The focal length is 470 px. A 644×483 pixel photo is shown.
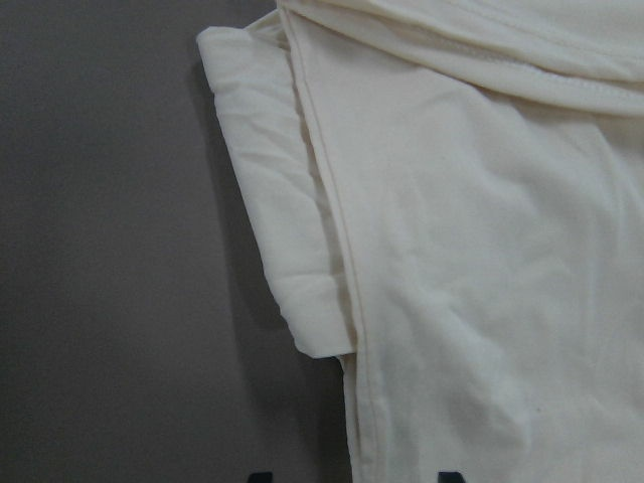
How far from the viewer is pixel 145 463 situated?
169mm

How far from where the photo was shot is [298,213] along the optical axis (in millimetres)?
165

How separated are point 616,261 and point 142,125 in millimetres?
204

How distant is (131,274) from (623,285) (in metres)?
0.20

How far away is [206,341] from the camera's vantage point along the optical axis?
17.9 cm

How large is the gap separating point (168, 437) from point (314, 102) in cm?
13.8

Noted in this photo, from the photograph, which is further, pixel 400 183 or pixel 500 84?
pixel 500 84

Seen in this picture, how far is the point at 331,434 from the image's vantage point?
0.584ft

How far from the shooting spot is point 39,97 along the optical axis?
0.19m

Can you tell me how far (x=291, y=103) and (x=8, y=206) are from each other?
0.382 feet

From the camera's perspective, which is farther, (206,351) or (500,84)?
(500,84)

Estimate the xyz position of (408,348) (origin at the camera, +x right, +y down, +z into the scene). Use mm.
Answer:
(30, 37, 165)

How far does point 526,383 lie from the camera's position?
0.18 m

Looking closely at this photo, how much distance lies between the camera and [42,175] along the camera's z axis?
18.4cm

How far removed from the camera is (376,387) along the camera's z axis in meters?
0.16

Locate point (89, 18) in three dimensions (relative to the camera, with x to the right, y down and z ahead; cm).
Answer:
(-10.0, -9.6, 19.9)

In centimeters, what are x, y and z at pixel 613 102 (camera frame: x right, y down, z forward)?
(13.1, -6.4, 21.0)

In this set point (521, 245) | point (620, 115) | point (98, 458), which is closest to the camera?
point (98, 458)

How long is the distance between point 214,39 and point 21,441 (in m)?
0.17

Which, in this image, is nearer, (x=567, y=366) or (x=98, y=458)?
(x=98, y=458)

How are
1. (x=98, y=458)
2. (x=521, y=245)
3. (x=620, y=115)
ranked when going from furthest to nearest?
1. (x=620, y=115)
2. (x=521, y=245)
3. (x=98, y=458)

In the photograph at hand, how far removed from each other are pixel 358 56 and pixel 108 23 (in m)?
0.11

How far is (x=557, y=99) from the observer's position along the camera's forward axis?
0.675 feet
